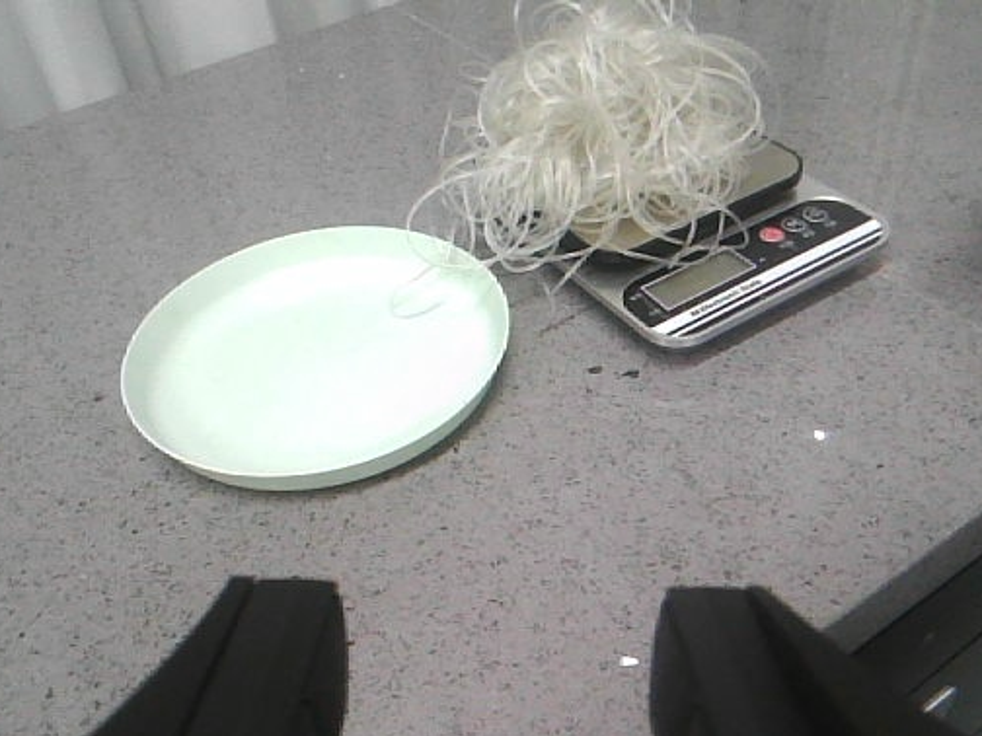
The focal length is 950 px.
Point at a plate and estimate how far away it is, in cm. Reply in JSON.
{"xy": [318, 351], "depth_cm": 46.8}
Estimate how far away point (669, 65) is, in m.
0.451
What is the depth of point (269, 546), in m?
0.388
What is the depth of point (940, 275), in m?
0.476
